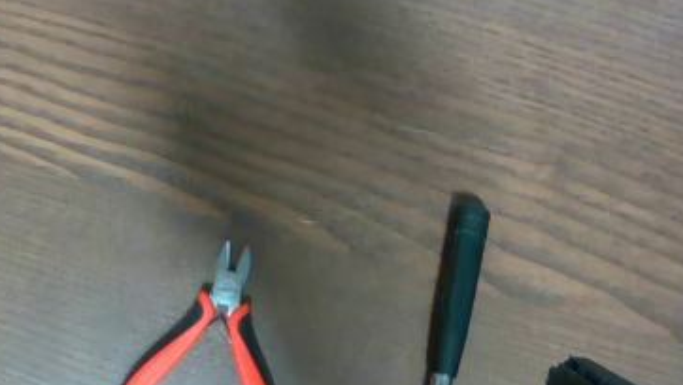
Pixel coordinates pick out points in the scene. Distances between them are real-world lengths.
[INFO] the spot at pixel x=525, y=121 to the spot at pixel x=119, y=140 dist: 0.207 meters
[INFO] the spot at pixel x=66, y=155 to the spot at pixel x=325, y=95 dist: 0.132 meters
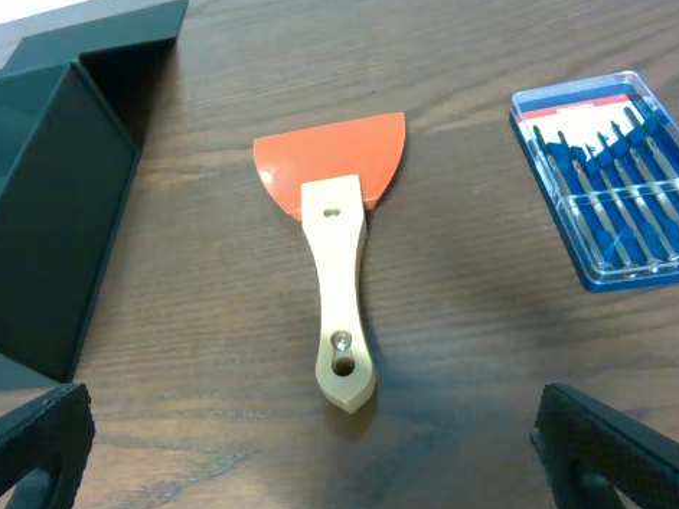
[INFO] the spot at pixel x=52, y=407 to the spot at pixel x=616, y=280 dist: 0.221 meters
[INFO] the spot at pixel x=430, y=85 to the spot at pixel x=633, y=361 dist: 0.213 meters
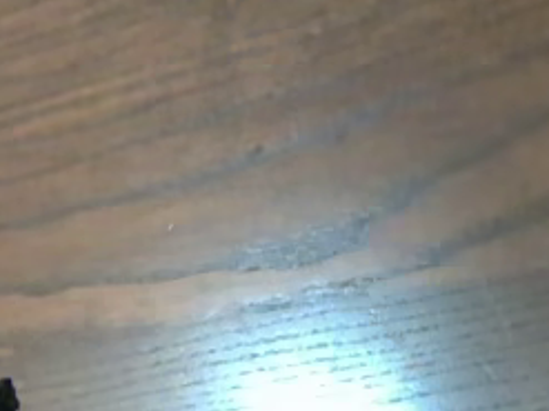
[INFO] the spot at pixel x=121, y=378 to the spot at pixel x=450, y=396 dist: 0.117 meters
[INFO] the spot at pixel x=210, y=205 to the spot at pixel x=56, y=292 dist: 0.069 meters
